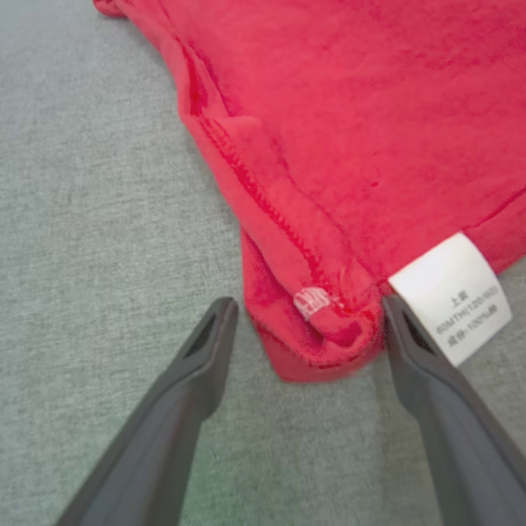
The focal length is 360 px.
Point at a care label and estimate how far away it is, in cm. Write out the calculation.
Location: (454, 296)
Opposite edges: (425, 253), (485, 343)
Size in pixels = √((485 - 425)² + (343 - 253)²) = 108 px
Real size ≈ 2.9 cm
Distance = focal length × real size / size in pixels = 360 × 2.9 / 108 = 9.7 cm
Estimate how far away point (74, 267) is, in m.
0.110
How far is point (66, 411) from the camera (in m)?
0.095
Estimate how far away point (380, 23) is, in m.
0.143
